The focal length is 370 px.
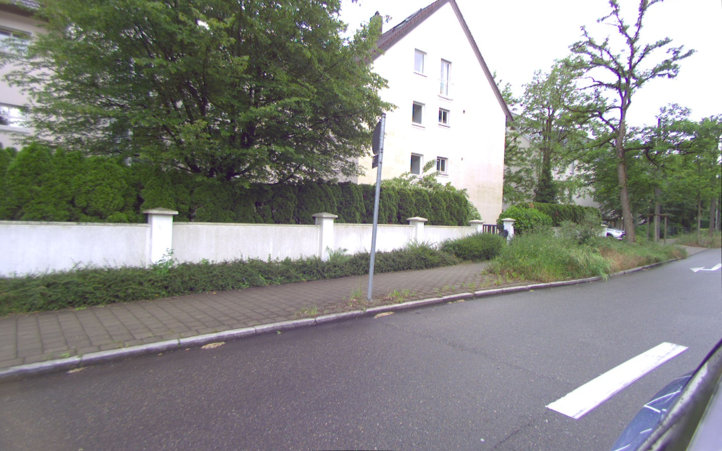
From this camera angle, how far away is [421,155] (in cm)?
2022

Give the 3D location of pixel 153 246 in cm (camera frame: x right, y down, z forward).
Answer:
(-380, 45, 698)

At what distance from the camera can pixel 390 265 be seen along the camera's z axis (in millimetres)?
10207

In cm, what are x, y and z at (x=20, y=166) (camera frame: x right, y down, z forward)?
(-544, -86, 605)

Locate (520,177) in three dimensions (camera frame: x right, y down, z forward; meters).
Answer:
(13.48, -3.42, 30.64)

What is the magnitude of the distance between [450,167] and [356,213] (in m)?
12.1

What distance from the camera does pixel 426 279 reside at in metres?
8.68

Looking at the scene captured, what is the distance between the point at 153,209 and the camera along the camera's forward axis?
6914 millimetres

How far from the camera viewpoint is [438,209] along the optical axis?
13604 millimetres

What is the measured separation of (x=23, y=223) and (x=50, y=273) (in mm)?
907

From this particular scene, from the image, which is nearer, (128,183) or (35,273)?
(35,273)

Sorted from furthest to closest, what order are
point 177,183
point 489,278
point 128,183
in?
point 489,278
point 177,183
point 128,183

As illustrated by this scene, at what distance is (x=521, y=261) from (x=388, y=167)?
1021 cm

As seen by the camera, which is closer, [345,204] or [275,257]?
[275,257]

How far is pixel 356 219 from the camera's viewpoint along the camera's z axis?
35.9 feet

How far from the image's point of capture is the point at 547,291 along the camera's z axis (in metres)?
8.40

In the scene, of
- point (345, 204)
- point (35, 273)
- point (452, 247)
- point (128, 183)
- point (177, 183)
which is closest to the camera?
point (35, 273)

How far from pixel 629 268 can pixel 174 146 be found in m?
13.2

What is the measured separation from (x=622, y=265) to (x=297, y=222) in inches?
394

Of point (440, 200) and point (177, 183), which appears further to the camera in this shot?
point (440, 200)

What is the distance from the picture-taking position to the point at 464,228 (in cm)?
1442

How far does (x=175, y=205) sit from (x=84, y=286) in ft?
8.13

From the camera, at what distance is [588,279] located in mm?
9723
